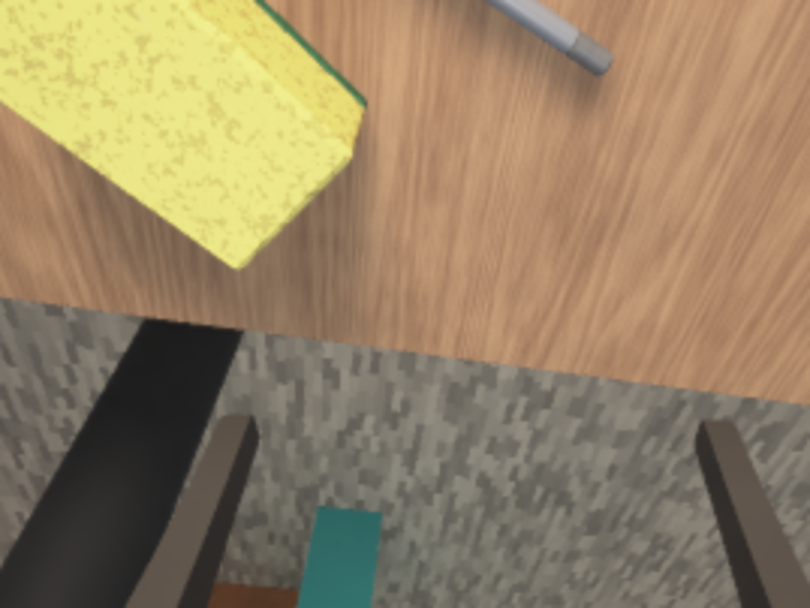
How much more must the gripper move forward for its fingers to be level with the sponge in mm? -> approximately 80 millimetres
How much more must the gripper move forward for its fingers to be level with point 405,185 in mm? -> approximately 121 millimetres
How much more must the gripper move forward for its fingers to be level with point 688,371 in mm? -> approximately 124 millimetres
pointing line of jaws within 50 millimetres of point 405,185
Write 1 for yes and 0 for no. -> 1
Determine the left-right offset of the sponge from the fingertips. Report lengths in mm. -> 81 millimetres to the left
